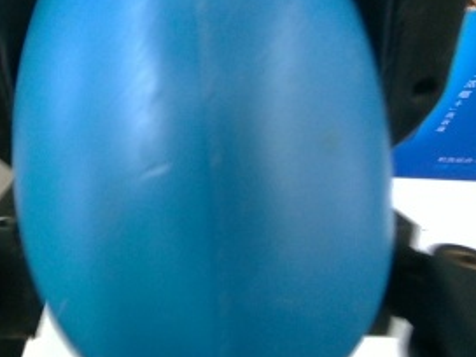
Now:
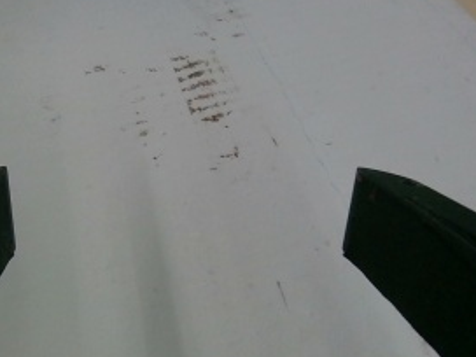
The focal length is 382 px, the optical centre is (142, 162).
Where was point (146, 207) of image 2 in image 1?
out of view
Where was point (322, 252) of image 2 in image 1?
out of view
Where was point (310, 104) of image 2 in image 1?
out of view
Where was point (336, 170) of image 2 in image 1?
out of view
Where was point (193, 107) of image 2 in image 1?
out of view
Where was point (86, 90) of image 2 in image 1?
out of view
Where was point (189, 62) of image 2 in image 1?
out of view
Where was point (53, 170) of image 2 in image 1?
out of view
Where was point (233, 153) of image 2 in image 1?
out of view
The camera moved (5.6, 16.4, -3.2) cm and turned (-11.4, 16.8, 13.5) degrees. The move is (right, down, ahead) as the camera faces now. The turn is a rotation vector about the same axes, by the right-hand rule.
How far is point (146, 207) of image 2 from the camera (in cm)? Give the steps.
Match in image 1: out of view, so can't triangulate
Estimated depth ≈ 25.3 cm
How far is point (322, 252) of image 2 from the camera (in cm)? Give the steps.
Match in image 1: out of view, so can't triangulate
Estimated depth ≈ 23.5 cm
